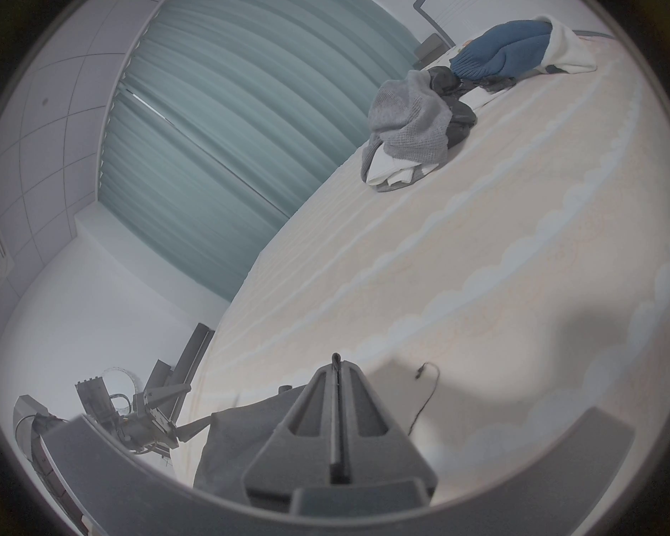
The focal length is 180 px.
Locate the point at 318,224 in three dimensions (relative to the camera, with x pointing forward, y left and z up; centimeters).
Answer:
(47.5, 4.3, 11.3)

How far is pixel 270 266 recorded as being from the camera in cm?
65.9

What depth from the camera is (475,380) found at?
0.214ft

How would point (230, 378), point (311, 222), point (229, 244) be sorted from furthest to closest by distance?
1. point (229, 244)
2. point (311, 222)
3. point (230, 378)

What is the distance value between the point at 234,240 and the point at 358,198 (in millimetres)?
1732

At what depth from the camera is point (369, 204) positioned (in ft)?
0.944

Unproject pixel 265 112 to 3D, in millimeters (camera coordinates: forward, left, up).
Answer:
(1028, 493, 1112)

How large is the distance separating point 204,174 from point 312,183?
3.208 feet

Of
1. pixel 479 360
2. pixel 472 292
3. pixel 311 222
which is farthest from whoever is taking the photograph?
pixel 311 222

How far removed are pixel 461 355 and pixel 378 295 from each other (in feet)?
0.270

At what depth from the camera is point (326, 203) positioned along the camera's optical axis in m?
0.584

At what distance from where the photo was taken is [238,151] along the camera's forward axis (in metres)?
1.202

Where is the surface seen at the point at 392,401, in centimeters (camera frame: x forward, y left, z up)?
(8.9, -3.3, -7.6)

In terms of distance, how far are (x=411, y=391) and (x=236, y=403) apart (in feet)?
0.926

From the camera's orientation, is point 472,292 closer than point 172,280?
Yes

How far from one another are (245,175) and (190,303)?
1.739 meters

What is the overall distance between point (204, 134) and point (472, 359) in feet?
6.169

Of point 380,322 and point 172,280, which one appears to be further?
point 172,280

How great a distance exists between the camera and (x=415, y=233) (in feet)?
0.530

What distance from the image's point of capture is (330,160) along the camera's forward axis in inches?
49.00

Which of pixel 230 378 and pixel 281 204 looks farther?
pixel 281 204

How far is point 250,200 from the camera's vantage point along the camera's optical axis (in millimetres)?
1458

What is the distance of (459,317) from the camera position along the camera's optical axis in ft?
0.296
